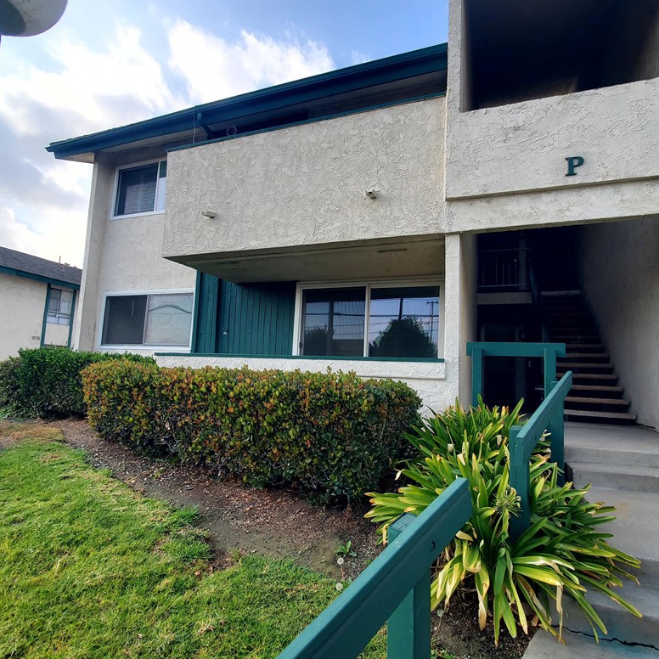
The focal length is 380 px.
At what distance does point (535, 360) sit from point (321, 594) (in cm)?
705

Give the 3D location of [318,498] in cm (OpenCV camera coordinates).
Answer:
(-11, 176, 387)

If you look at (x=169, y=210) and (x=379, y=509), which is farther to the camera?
(x=169, y=210)

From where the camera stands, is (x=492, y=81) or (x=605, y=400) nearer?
(x=605, y=400)

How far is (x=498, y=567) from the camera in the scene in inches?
89.3

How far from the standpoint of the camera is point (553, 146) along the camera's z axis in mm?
4530

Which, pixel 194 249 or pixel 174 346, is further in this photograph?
pixel 174 346

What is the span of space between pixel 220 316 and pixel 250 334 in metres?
0.85

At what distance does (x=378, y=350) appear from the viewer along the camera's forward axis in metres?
7.13

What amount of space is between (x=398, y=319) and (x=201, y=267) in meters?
3.97

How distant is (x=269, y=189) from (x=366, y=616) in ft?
20.4

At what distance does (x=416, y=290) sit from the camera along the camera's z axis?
706cm

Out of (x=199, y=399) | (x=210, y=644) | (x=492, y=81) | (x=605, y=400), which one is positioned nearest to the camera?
(x=210, y=644)

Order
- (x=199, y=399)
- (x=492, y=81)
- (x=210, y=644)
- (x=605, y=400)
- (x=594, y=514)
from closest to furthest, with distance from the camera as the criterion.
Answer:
(x=210, y=644) < (x=594, y=514) < (x=199, y=399) < (x=605, y=400) < (x=492, y=81)

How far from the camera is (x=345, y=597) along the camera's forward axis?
0.83 meters

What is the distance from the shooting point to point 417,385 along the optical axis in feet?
16.3

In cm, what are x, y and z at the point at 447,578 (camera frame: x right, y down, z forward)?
(76, 159, 234)

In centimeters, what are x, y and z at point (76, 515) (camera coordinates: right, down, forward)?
(-239, 175, 357)

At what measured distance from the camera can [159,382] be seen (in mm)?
4783

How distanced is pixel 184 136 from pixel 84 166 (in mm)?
3247

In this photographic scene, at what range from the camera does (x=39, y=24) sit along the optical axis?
62.8 inches

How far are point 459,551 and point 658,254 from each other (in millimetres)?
5246

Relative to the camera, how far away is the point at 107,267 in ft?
30.9
